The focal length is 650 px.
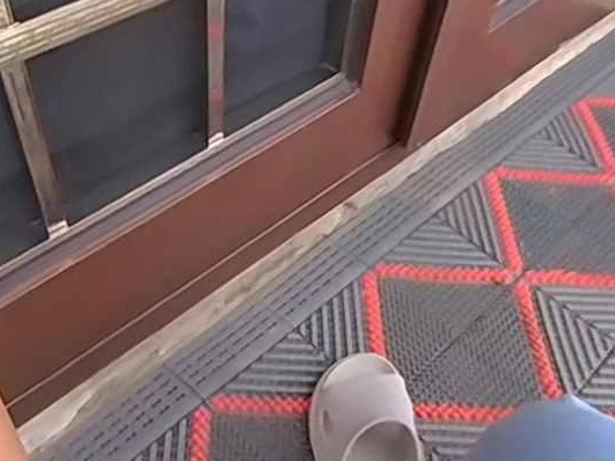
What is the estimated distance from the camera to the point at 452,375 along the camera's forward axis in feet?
2.60

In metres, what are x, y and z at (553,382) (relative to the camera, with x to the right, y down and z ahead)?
(0.301, 0.188, 0.801)

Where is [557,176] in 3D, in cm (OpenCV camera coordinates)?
(39.1, -8.2, 105.5)

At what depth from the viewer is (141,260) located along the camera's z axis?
0.81m

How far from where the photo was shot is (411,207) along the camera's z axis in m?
0.97

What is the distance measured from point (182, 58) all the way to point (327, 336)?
0.37 metres

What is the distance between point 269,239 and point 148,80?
335 mm

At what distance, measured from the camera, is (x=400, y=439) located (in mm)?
696

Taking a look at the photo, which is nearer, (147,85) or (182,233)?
(147,85)

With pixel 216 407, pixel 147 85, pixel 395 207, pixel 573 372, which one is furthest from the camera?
pixel 395 207

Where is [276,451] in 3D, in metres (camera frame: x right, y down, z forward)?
(-0.034, 0.241, 0.688)

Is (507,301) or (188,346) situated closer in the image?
(188,346)

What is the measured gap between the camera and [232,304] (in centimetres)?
82.2

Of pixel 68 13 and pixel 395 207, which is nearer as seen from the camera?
pixel 68 13

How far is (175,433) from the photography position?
683 mm

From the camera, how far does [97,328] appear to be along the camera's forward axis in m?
0.77

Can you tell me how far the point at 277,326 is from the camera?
799 millimetres

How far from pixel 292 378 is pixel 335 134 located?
0.35m

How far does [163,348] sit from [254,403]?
0.13 meters

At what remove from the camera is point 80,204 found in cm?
57.5

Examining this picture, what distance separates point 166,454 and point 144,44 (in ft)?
1.36

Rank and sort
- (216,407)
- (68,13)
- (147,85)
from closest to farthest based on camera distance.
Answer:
(68,13) → (147,85) → (216,407)

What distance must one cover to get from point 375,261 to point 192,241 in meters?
0.25
